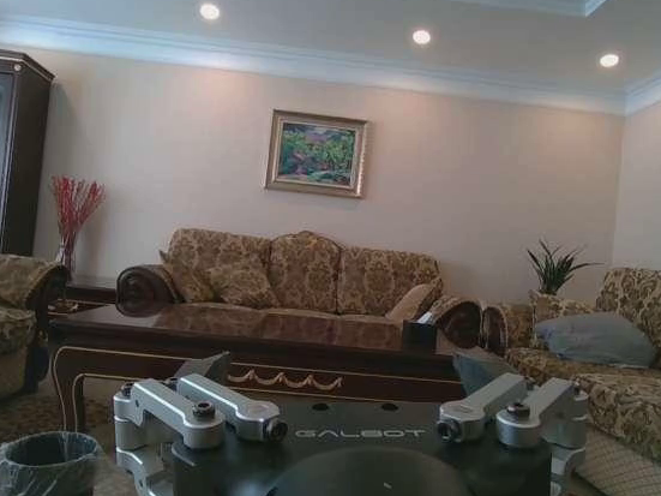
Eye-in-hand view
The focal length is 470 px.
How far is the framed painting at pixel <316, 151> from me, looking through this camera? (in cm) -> around 386.6 cm
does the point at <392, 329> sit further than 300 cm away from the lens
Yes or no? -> no
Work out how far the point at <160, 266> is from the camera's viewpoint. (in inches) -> around 118.7 in
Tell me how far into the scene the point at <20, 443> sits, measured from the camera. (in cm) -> around 119.7 cm
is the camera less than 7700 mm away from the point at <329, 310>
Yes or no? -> yes
